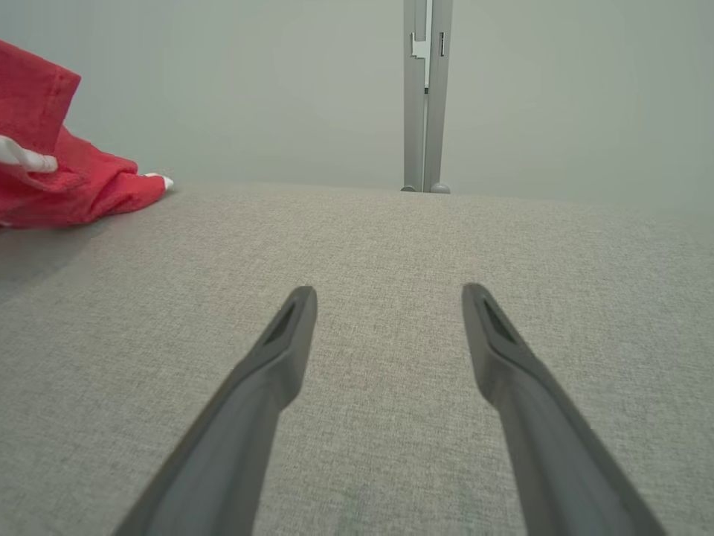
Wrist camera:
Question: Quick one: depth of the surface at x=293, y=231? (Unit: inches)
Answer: 13.1 inches

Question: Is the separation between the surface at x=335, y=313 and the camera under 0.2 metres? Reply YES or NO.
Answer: NO

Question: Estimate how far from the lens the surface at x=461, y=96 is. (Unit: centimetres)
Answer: 63.6 centimetres

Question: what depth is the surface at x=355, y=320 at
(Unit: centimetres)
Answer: 23.6 centimetres

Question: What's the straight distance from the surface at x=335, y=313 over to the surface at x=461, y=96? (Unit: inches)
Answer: 21.8 inches

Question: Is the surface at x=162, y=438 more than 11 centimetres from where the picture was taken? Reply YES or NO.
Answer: YES

